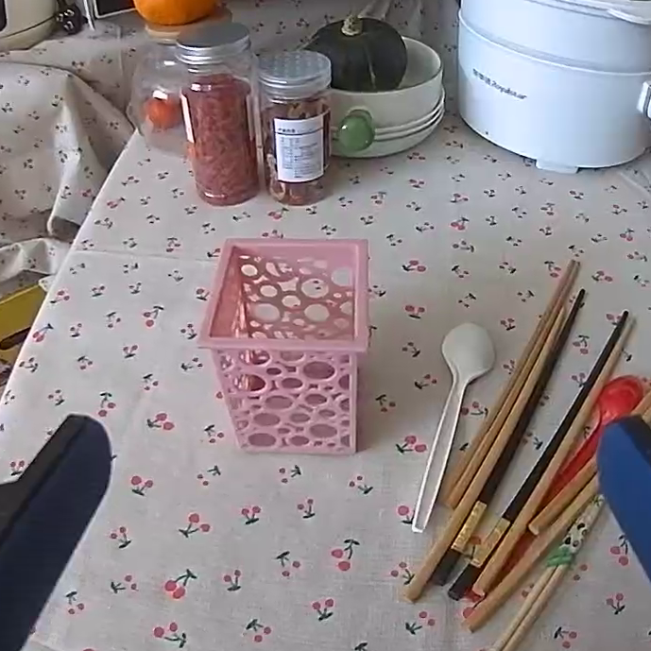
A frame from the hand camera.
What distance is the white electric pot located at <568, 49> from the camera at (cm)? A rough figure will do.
The white electric pot located at <568, 49> is at a depth of 44 centimeters.

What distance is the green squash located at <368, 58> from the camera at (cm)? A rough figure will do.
The green squash located at <368, 58> is at a depth of 50 centimeters.

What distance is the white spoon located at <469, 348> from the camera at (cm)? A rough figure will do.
The white spoon located at <469, 348> is at a depth of 36 centimeters.

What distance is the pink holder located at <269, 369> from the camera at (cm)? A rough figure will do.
The pink holder located at <269, 369> is at a depth of 27 centimeters.

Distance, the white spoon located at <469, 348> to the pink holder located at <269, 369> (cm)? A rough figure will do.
The straight-line distance between the white spoon located at <469, 348> and the pink holder located at <269, 369> is 15 centimeters.

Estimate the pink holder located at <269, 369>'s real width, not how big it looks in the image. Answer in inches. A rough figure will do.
Edge to edge, the pink holder located at <269, 369> spans 3 inches.

